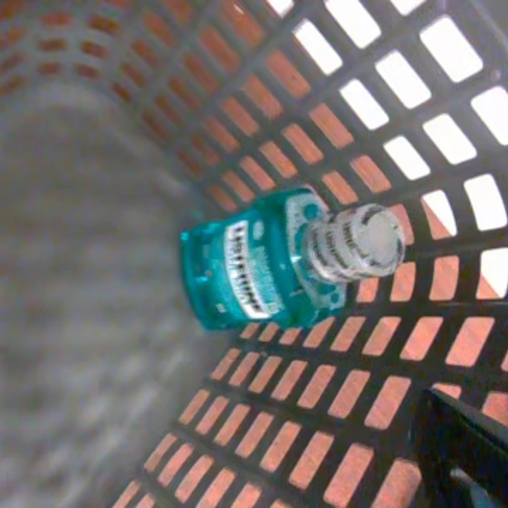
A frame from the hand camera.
Distance, please: fingertips to the small blue Listerine bottle. I need it in centimeters.
14.8 centimeters
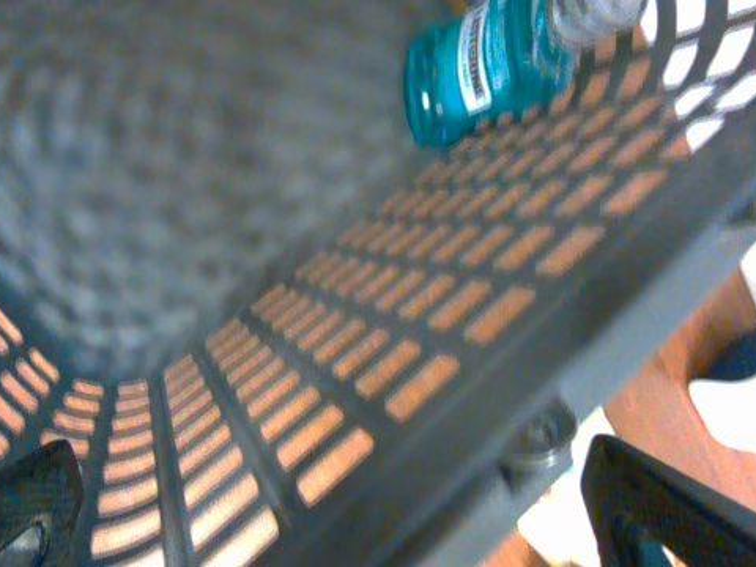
Distance, please: fingertips to the small blue Listerine bottle. I need it in centimeters.
25.8 centimeters
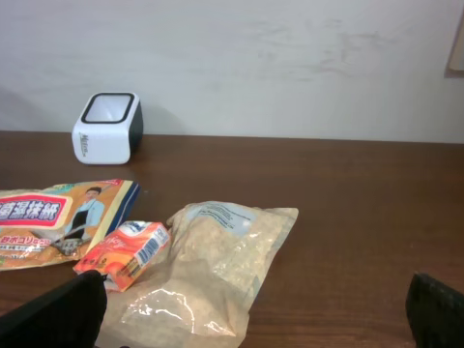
Distance, please: fingertips to the bag at (18,228). I need it in centimeters.
34.0 centimeters
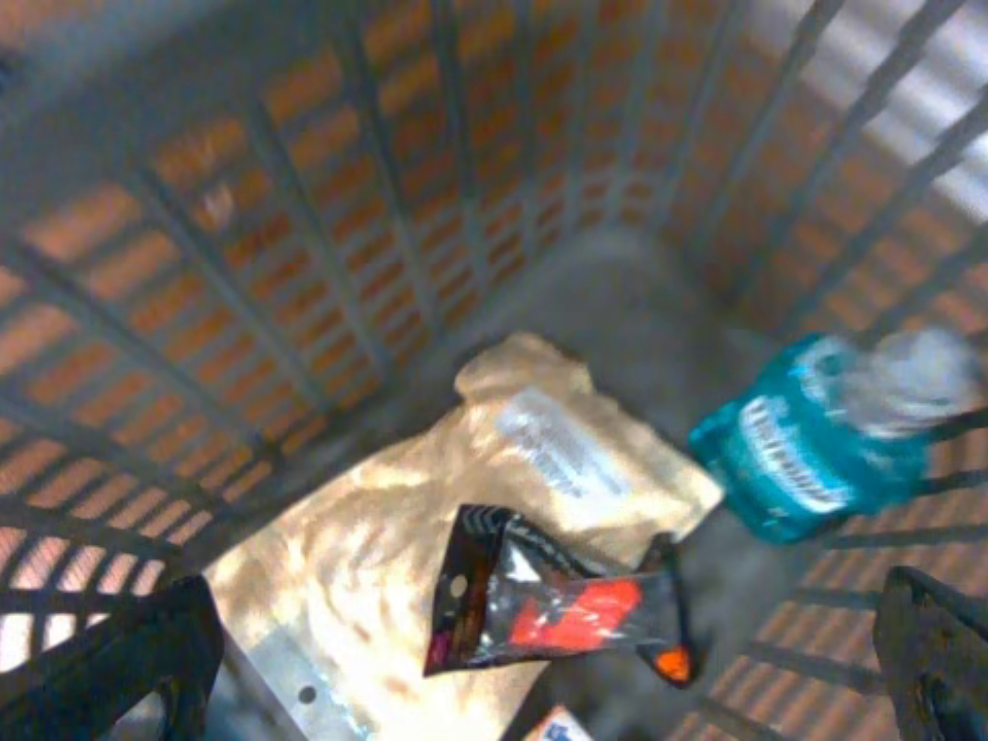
Distance, please: fingertips to the small blue Listerine bottle. I need it in centimeters.
21.4 centimeters
